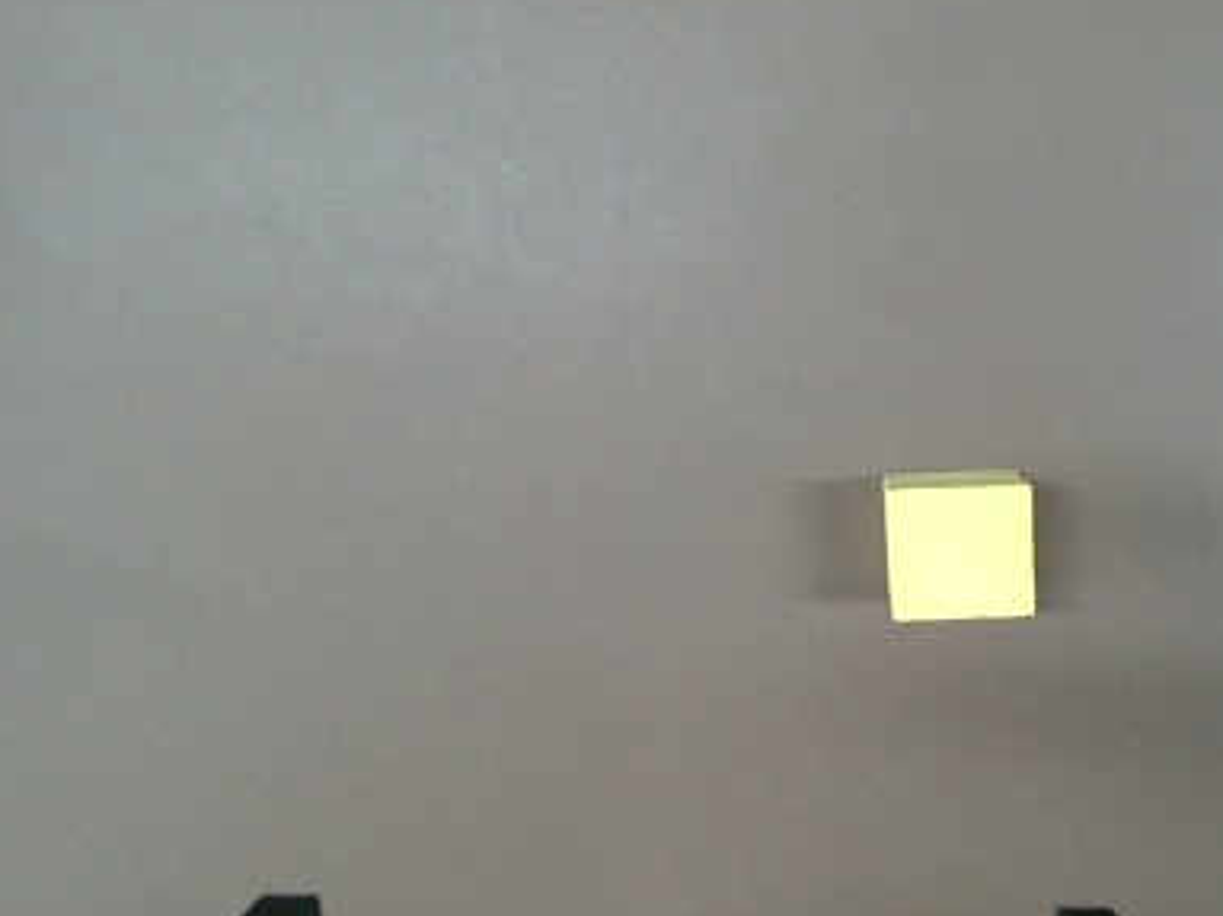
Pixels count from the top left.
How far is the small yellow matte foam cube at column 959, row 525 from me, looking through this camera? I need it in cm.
The small yellow matte foam cube at column 959, row 525 sits about 54.3 cm away.
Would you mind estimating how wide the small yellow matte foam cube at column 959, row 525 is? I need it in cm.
Probably around 6.3 cm.
